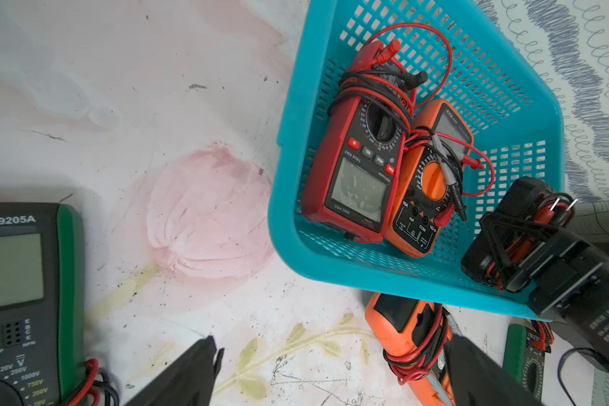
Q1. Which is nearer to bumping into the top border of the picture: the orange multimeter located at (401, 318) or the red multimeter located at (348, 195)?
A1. The red multimeter.

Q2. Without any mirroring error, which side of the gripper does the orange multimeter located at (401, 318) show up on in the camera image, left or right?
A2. Right.

